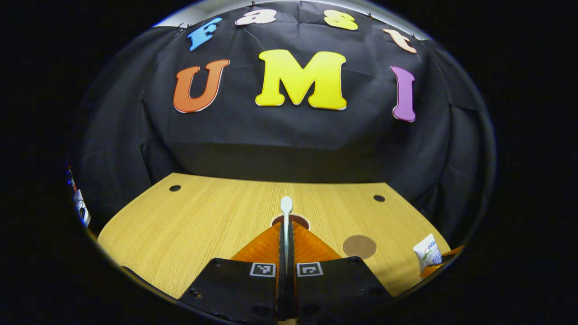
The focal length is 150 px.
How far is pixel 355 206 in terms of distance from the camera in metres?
0.429

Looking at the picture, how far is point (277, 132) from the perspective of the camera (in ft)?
1.700

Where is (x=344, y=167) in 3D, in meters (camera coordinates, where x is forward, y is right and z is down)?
(0.567, 0.236, 0.011)

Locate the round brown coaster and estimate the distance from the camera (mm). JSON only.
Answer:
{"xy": [359, 246], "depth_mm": 270}

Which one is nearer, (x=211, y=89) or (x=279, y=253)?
(x=279, y=253)

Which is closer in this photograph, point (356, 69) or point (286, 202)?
point (286, 202)

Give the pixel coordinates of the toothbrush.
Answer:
(286,217)

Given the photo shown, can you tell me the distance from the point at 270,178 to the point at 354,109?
457 millimetres

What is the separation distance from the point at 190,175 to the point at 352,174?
72.6 cm

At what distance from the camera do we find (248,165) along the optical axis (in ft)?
1.830

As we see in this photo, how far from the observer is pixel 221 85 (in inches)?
17.77

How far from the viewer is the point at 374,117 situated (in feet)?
1.554

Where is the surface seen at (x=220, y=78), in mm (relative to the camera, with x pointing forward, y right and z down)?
(438, -272, -401)

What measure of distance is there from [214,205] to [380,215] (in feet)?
1.755

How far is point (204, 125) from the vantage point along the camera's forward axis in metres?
0.496

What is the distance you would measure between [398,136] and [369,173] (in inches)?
9.37

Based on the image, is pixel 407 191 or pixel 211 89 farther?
pixel 407 191

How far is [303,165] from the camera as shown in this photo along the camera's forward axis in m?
0.563

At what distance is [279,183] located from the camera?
56.2 centimetres
